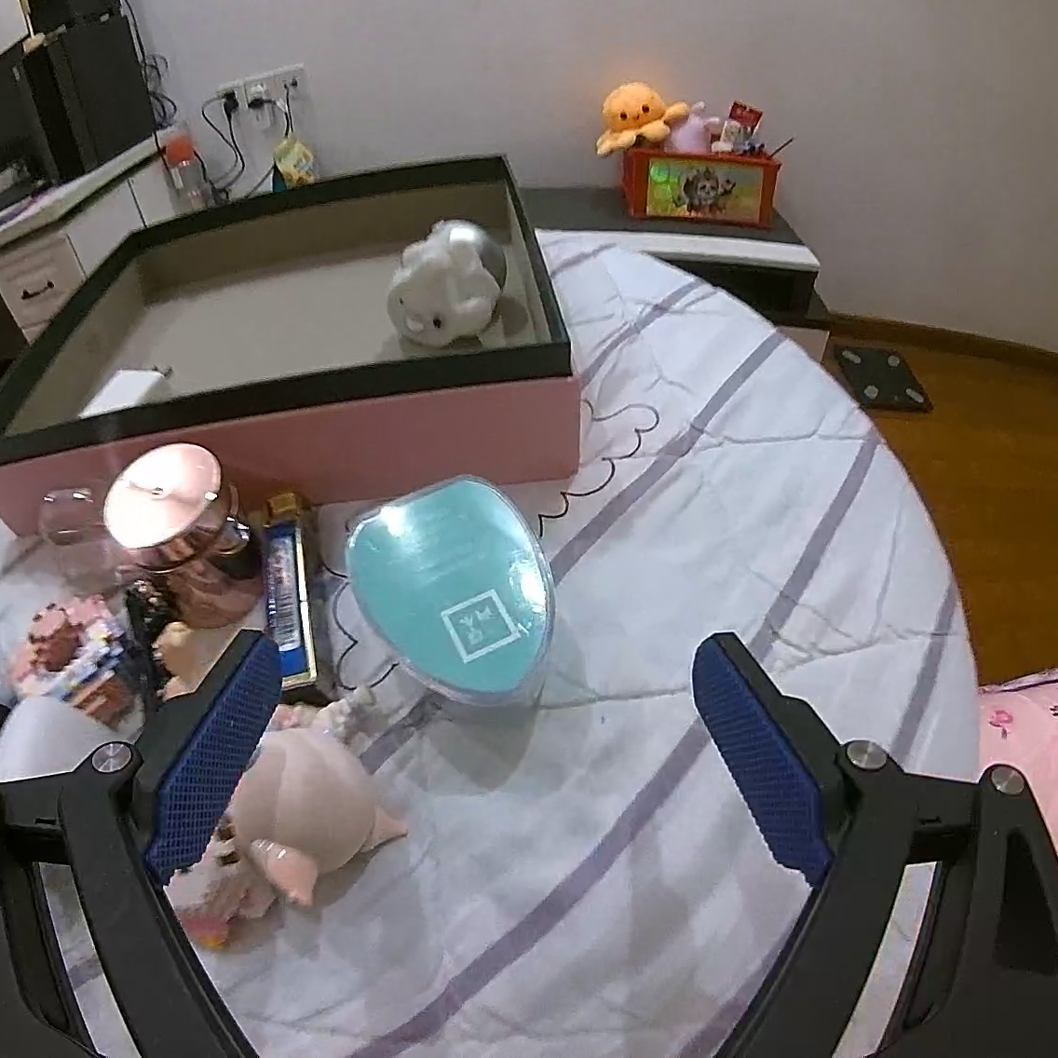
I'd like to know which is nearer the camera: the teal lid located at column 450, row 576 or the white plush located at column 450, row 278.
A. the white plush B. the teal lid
B
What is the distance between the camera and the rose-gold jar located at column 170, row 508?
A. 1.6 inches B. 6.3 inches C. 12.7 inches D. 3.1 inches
B
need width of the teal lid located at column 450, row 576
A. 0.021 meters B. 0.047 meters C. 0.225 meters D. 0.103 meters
B
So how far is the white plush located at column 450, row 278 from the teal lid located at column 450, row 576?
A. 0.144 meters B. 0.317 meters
A
